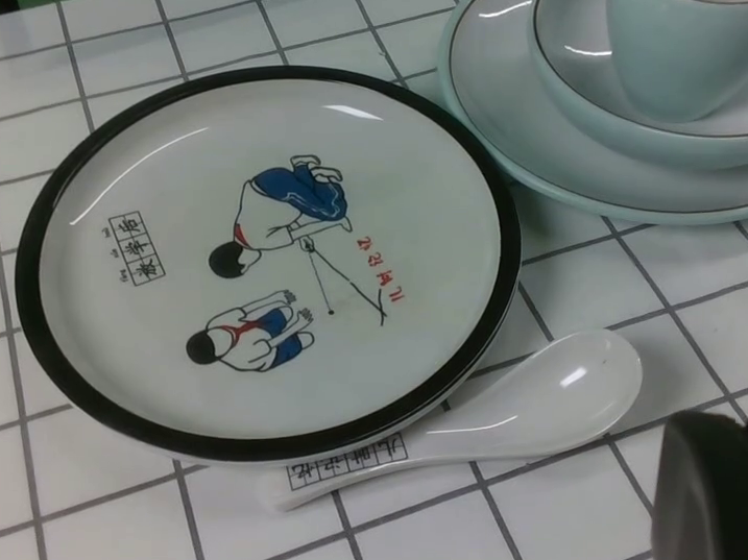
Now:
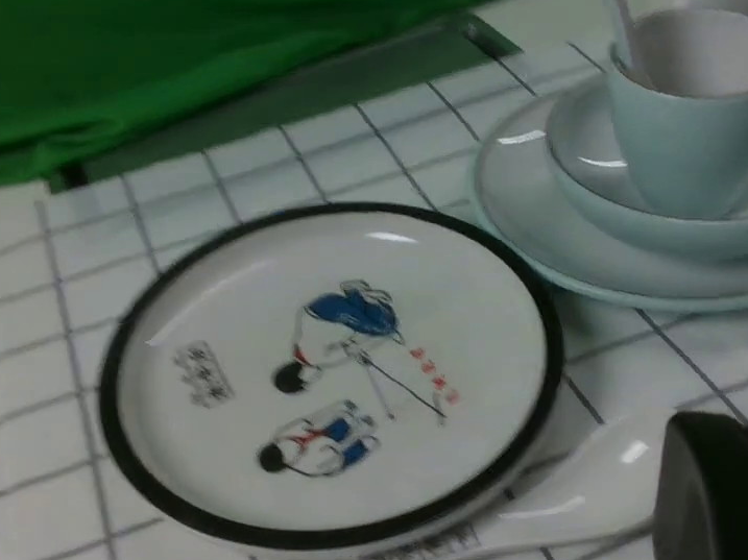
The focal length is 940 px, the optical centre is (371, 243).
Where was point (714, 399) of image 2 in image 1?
[663, 316]
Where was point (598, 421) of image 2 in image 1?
[542, 329]
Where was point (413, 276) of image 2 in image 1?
[368, 156]
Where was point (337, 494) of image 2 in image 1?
[268, 393]
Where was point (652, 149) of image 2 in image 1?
[643, 44]
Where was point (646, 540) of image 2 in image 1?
[579, 465]
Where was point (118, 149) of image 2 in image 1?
out of view
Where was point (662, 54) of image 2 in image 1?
out of view
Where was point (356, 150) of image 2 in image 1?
out of view
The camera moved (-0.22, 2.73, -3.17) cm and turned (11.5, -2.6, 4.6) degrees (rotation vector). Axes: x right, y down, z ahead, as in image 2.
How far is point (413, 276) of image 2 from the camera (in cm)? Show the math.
Match in image 1: (368, 156)
Lens distortion: small
Corrected for the turn = (368, 156) rotated by (-11.5, 2.6, -4.6) degrees = (411, 344)
Parallax in y = 344 - 276 = 68 px
Pixels from centre = 344 - 243 = 101 px
Depth = (focal length * move down - pixels from centre * move ahead) / parallax = (940 * 2.73 - 101 * (-3.17)) / 68 = (2566.2 - (-320.17)) / 68 = 2886.37 / 68 = 42.4 cm
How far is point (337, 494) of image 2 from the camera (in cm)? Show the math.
Match in image 1: (268, 393)
Lens distortion: small
Corrected for the turn = (268, 393) rotated by (-11.5, 2.6, -4.6) degrees = (327, 601)
Parallax in y = 601 - 494 = 107 px
Pixels from centre = 601 - 243 = 358 px
Depth = (focal length * move down - pixels from centre * move ahead) / parallax = (940 * 2.73 - 358 * (-3.17)) / 107 = (2566.2 - (-1134.86)) / 107 = 3701.06 / 107 = 34.6 cm
